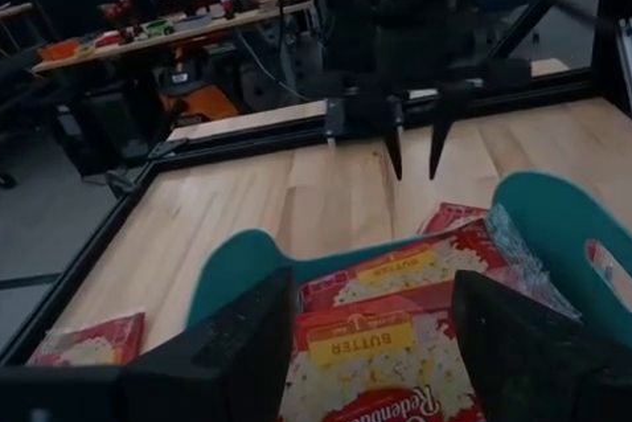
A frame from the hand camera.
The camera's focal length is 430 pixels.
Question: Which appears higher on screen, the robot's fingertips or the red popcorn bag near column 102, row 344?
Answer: the robot's fingertips

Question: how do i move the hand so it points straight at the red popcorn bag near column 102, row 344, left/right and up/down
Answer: 24.4 cm to the left / 20.5 cm down

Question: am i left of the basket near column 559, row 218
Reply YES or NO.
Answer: YES

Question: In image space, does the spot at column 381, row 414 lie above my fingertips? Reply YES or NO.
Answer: NO

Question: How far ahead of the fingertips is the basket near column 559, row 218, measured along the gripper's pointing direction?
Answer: 19.2 cm

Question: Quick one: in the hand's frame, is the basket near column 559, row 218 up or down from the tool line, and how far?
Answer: 5.2 cm down

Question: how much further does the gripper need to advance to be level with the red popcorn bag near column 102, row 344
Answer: 25.0 cm

